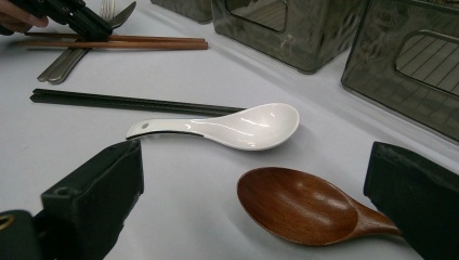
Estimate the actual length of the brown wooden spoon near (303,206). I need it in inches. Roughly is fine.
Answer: Around 3 in.
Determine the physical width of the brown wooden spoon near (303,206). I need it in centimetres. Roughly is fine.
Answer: Around 4 cm.
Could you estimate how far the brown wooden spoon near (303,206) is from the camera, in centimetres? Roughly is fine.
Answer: Around 13 cm.
